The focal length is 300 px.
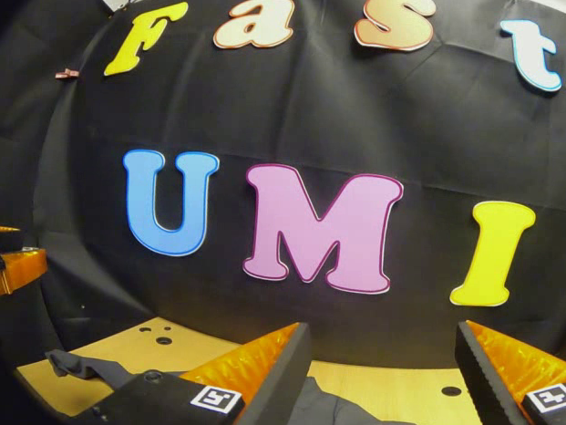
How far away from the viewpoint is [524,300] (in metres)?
0.538

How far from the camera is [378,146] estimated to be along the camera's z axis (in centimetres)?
60.8

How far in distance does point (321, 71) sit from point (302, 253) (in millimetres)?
496

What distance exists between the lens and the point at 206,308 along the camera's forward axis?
828 millimetres

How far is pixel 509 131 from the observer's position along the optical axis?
51.3cm

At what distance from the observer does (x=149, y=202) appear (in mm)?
767

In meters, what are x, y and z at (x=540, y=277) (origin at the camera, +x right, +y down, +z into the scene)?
(0.637, 0.209, 0.515)

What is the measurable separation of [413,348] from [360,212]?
18.35 inches

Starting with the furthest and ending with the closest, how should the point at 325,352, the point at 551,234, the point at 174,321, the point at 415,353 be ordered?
the point at 174,321 → the point at 325,352 → the point at 415,353 → the point at 551,234

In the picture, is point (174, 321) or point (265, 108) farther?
point (174, 321)

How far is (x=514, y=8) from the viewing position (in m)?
0.479

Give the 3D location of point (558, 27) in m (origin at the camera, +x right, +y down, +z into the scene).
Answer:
(0.810, -0.710, 0.432)

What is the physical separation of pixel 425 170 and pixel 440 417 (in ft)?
2.185

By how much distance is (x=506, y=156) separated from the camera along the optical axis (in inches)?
20.42

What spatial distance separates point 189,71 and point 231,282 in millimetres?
664

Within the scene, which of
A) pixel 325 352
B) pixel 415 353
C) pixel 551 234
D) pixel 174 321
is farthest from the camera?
pixel 174 321

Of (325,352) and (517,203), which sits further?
(325,352)

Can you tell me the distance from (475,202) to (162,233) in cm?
80.7

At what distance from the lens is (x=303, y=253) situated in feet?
2.225

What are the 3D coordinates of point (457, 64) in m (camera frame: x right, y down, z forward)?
(0.398, -0.425, 0.541)

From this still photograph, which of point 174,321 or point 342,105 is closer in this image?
point 342,105

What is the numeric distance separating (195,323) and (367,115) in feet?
2.828

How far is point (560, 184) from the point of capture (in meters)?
0.475
